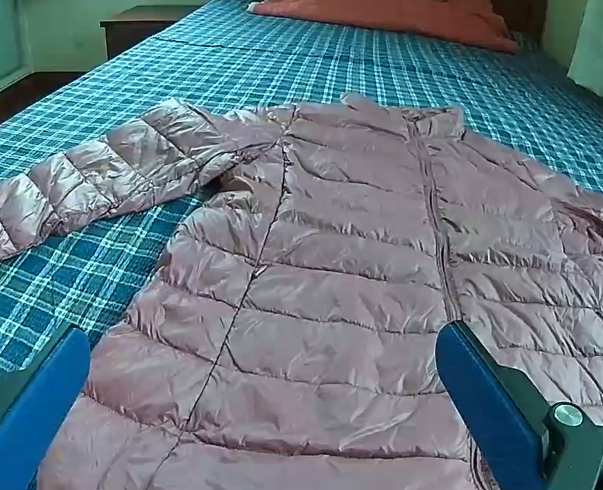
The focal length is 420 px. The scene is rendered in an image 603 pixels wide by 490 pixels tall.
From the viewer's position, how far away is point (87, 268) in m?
0.360

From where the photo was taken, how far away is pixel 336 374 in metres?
0.299

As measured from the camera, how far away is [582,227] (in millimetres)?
470

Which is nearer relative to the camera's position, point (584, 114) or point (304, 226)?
point (304, 226)

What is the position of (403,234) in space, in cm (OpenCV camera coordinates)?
(10.5, -1.0, 42.2)

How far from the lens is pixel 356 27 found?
52.53 inches

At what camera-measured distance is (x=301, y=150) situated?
1.692 ft

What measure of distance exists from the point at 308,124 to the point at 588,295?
42.6cm

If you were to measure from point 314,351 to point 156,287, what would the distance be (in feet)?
0.464

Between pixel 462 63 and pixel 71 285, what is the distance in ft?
3.864

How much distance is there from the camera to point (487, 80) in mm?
990

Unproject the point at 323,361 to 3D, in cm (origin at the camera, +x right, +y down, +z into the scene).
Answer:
(1.8, 8.8, 30.8)

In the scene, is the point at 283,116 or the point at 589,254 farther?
the point at 283,116

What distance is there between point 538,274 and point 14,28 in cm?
260.6

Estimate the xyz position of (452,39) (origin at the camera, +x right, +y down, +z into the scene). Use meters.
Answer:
(0.576, -0.744, 1.353)

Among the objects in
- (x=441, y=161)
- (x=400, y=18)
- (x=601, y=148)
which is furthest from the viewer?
(x=400, y=18)

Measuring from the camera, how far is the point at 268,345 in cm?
31.4

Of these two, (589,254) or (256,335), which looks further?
(589,254)

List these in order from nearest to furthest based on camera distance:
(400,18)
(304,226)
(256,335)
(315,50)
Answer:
(256,335) → (304,226) → (315,50) → (400,18)

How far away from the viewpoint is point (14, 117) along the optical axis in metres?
0.582

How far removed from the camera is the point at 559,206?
502 millimetres

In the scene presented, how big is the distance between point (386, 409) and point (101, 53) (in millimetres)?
2330

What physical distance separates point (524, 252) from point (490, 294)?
0.298ft
